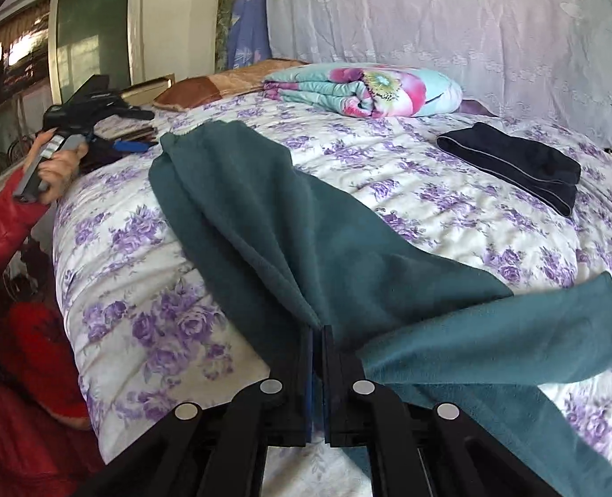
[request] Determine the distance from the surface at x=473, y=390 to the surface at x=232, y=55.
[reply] around 1.854 m
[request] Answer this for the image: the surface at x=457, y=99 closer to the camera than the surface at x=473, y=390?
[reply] no
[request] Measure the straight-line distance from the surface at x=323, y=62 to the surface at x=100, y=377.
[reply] around 1.207 m
